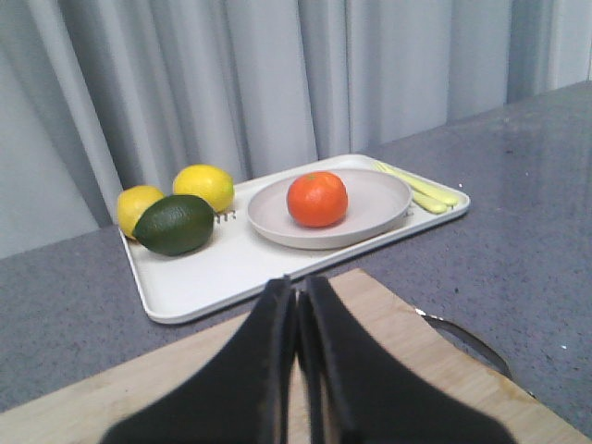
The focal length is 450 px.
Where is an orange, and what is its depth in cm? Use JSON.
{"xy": [317, 194], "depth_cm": 49.2}
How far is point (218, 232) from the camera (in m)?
0.535
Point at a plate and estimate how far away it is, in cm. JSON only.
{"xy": [379, 196], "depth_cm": 58.3}
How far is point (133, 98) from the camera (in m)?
0.583
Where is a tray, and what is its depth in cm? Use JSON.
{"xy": [181, 289], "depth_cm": 43.4}
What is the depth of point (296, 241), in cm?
46.6
